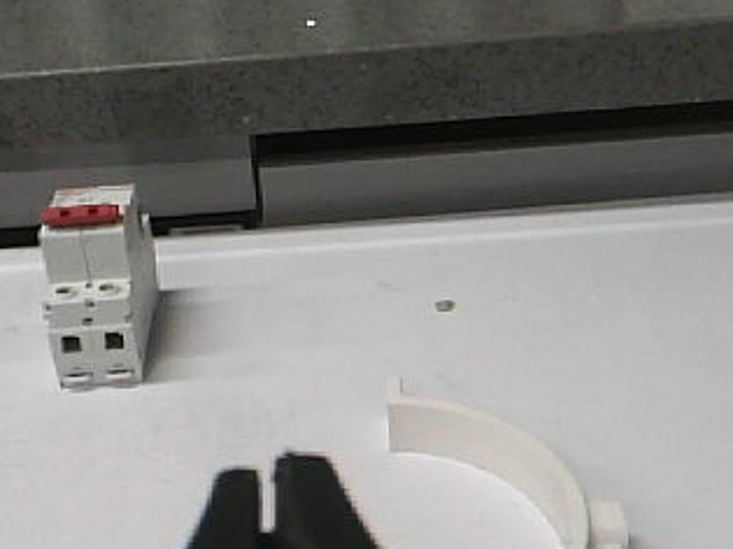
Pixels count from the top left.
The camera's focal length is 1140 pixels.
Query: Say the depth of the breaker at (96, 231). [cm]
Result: 46.3
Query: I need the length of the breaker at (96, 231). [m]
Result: 0.082
